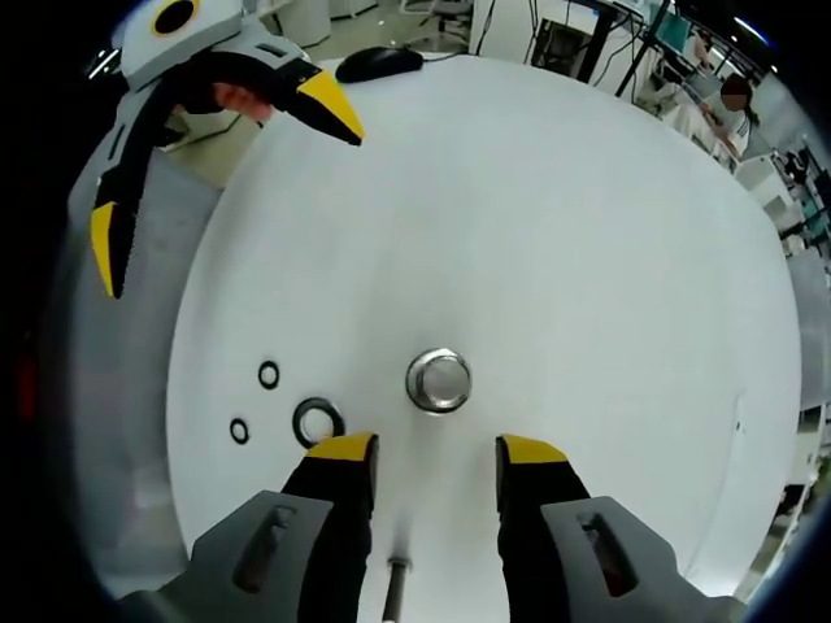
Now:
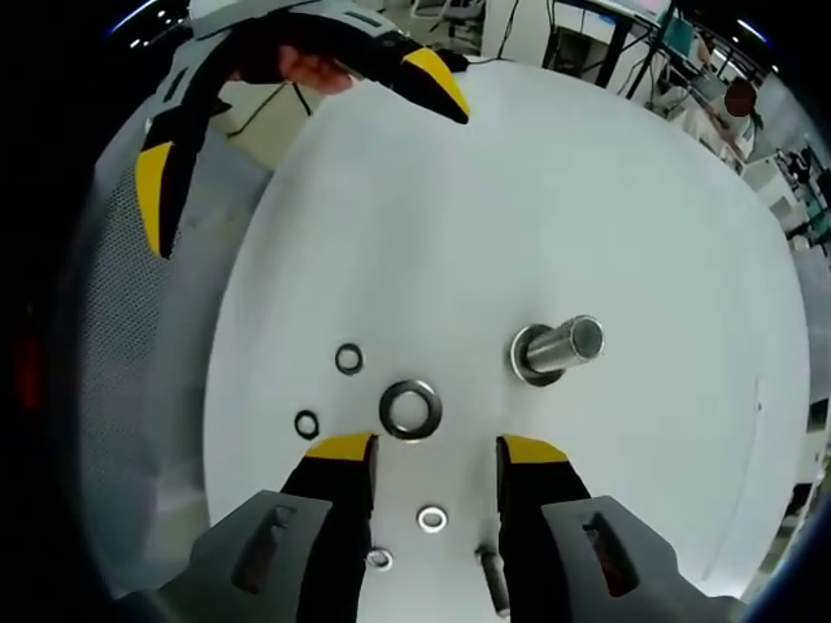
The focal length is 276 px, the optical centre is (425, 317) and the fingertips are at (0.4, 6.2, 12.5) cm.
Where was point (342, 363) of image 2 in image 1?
[263, 378]
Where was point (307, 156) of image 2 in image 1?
[252, 176]
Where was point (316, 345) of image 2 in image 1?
[245, 361]
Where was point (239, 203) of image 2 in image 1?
[191, 221]
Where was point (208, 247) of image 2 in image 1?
[165, 264]
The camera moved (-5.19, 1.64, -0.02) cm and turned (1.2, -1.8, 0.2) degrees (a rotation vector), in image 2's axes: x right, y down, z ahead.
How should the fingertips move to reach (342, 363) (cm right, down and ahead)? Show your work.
Same point in image 1: (263, 378)
Lens distortion: too large to triangulate
Depth by eye ≈ 16.1 cm
Right of the camera ≈ -5.1 cm
Down from the camera ≈ 2.7 cm
From the fingertips = (right, down, depth) − fingertips = (-5.1, 2.7, 16.1) − (0.4, 6.2, 12.5) = (-5.5, -3.5, 3.6) cm
Between the fingers? no
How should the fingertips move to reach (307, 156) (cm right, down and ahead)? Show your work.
Same point in image 1: (252, 176)
Lens distortion: too large to triangulate
Depth by eye ≈ 21.4 cm
Right of the camera ≈ -11.4 cm
Down from the camera ≈ -15.5 cm
From the fingertips = (right, down, depth) − fingertips = (-11.4, -15.5, 21.4) − (0.4, 6.2, 12.5) = (-11.8, -21.7, 8.9) cm
Between the fingers? no
